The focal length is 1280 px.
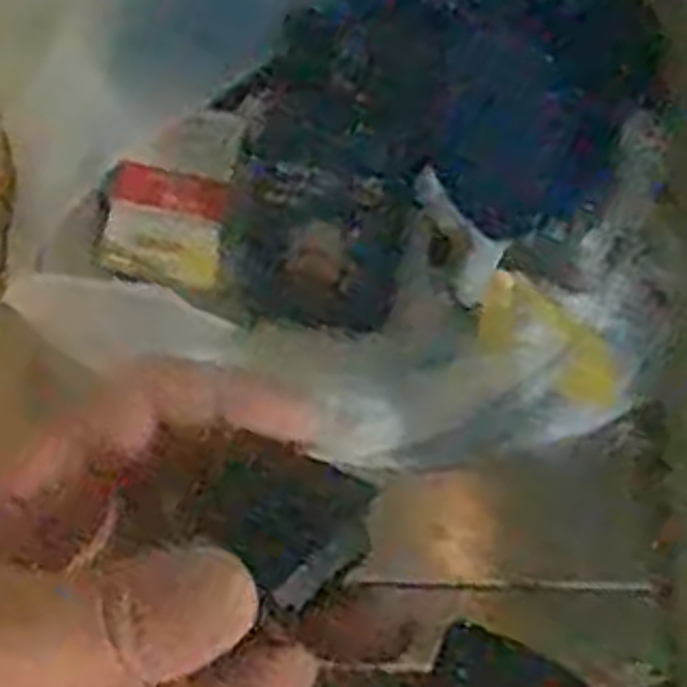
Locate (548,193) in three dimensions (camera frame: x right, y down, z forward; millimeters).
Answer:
(100, -73, 649)

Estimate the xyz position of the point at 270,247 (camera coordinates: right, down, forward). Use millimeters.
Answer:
(-38, -49, 652)

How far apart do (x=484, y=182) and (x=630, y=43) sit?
0.095m

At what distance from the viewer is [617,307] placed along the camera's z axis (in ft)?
2.092

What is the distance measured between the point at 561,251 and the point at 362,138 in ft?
0.375

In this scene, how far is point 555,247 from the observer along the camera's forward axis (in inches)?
25.50

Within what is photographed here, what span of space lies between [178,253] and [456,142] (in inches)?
5.91

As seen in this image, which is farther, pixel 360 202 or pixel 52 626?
pixel 360 202

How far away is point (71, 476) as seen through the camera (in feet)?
0.934

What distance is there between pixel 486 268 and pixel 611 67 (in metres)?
0.113

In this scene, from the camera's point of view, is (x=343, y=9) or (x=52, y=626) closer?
(x=52, y=626)

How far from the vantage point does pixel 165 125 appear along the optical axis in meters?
0.651

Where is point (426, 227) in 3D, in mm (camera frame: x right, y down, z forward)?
(41, -58, 655)

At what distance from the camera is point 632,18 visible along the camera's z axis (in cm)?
64.6

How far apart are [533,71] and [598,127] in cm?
4.2

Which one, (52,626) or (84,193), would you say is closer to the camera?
(52,626)

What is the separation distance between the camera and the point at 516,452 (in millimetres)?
655

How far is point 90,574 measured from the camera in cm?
27.5

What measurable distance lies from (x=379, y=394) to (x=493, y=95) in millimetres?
162

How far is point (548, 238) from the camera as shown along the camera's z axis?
2.128 ft

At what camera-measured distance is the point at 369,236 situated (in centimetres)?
65.6
